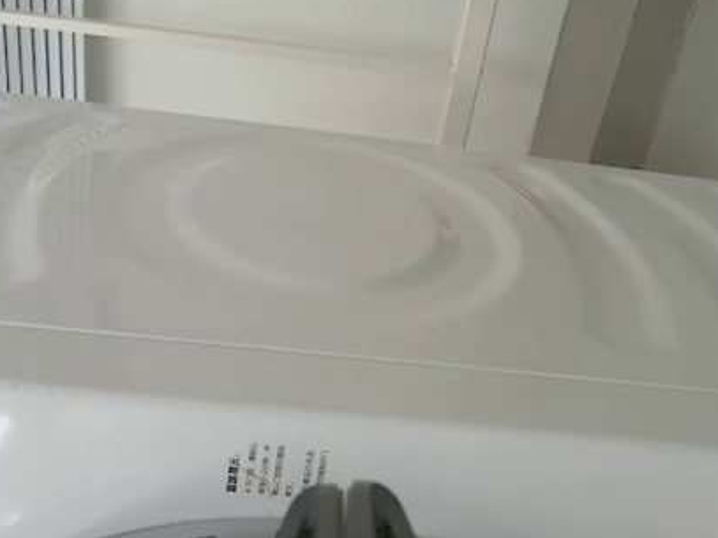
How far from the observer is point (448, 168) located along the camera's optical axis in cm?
76.7

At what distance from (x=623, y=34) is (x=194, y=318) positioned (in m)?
0.903

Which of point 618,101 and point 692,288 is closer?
point 692,288

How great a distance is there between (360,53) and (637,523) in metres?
1.036

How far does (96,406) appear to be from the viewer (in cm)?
39.0

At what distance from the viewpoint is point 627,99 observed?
1218 mm

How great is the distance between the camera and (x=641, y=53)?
1.200 m

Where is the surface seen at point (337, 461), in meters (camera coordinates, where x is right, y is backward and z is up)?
(-0.011, -0.404, -0.092)

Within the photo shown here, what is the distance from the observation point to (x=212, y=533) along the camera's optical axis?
0.413 m

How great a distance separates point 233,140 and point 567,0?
0.826 metres

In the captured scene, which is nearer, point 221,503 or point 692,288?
point 221,503

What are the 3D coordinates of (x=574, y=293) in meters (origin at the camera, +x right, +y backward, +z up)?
(0.140, -0.583, -0.018)

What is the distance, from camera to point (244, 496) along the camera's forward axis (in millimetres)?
409

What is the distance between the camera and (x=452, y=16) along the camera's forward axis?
4.455 ft

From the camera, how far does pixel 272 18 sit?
1347 millimetres

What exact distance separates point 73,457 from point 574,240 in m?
0.417

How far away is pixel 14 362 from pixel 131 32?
917 mm

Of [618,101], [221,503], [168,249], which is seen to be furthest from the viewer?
[618,101]

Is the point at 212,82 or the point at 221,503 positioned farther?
the point at 212,82

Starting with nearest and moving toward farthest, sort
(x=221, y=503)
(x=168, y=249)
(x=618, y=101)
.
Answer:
(x=221, y=503) → (x=168, y=249) → (x=618, y=101)

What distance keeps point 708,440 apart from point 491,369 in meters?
0.114

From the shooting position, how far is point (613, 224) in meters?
0.710

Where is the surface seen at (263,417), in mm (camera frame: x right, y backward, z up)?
(-45, -398, -69)
